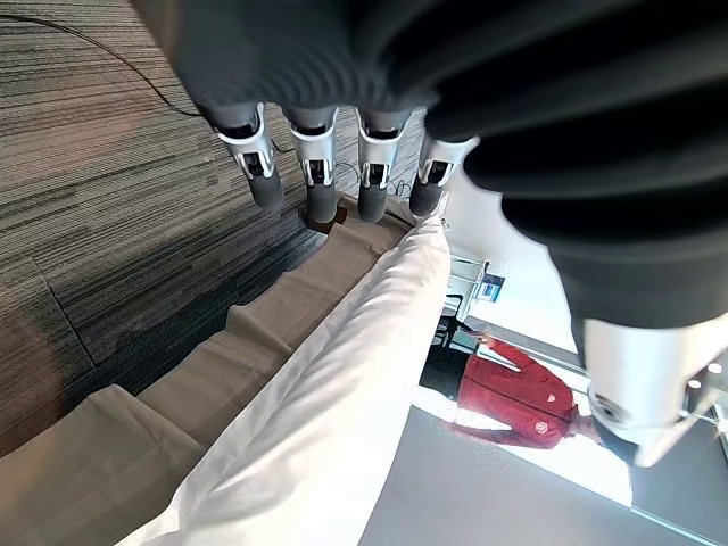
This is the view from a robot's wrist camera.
distance between the surface at 168,183 and the surface at 643,399 ... 0.947 m
front-most of the surface at 245,89, the surface at 232,480 ... the surface at 245,89
sensor-to-surface at 168,183 distance ... 0.829 m
true distance the surface at 254,96 to the surface at 232,480 ... 0.513 m
measured depth of the surface at 254,96 ... 0.075 m
estimated depth of the surface at 391,439 ... 0.675 m
distance camera to the surface at 346,337 ... 0.702 m
